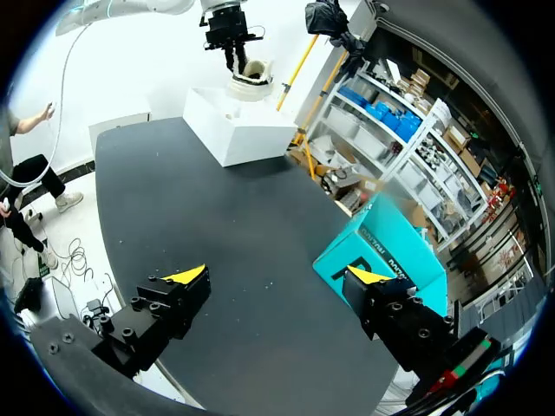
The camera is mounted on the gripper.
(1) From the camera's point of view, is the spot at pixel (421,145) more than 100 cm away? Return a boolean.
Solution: True
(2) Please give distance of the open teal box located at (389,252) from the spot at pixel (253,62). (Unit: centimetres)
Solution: 69.2 cm
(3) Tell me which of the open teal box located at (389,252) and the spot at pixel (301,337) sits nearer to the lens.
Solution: The spot at pixel (301,337)
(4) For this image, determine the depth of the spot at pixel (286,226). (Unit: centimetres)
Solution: 47.8 cm
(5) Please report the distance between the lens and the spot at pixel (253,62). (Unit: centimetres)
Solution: 32.3 cm
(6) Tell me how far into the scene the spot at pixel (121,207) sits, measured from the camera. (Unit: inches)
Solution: 11.9 in
